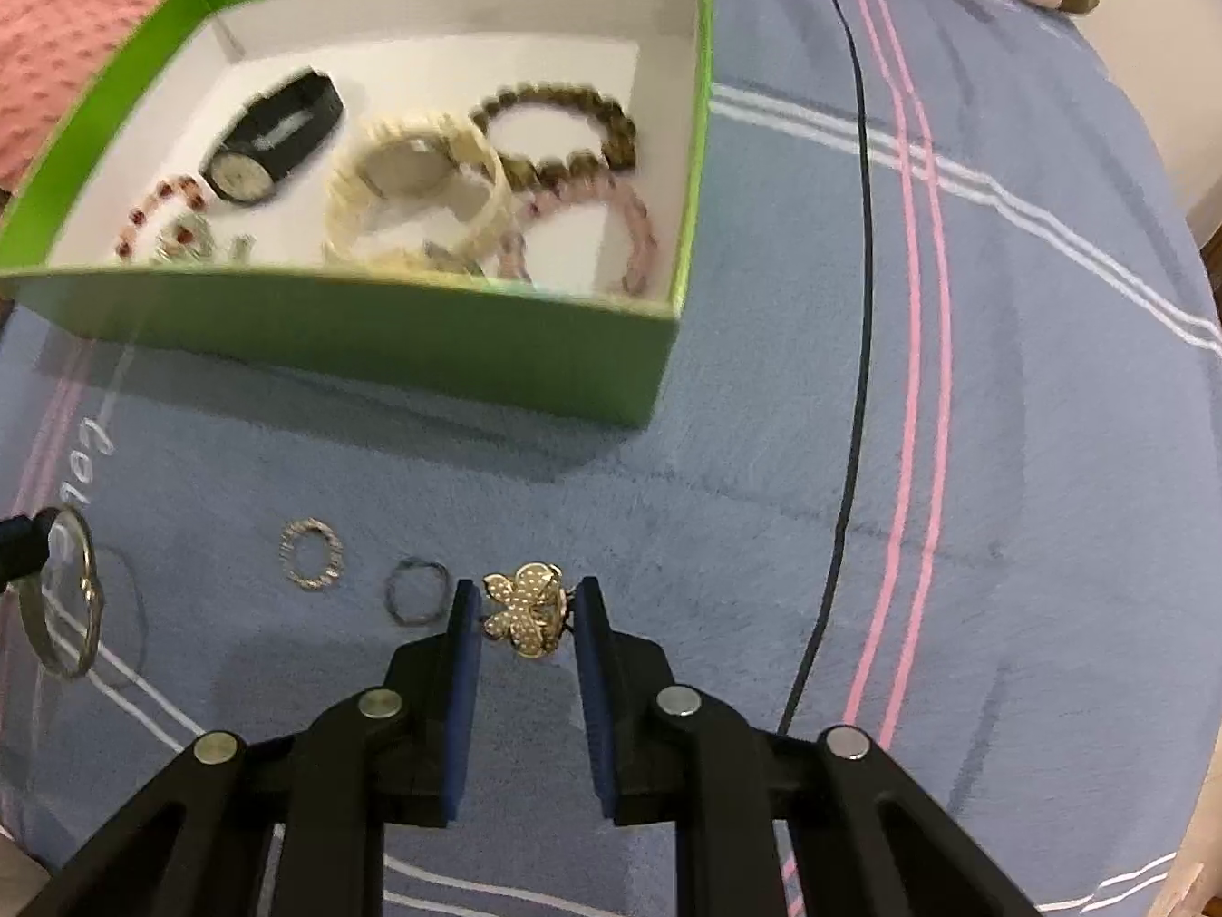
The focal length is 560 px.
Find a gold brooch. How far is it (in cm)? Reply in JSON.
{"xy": [532, 619], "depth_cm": 12.3}
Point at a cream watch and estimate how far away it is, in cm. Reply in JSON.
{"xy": [402, 156], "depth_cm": 16.6}
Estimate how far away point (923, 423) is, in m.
0.157
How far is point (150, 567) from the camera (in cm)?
17.7
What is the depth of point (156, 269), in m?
0.117
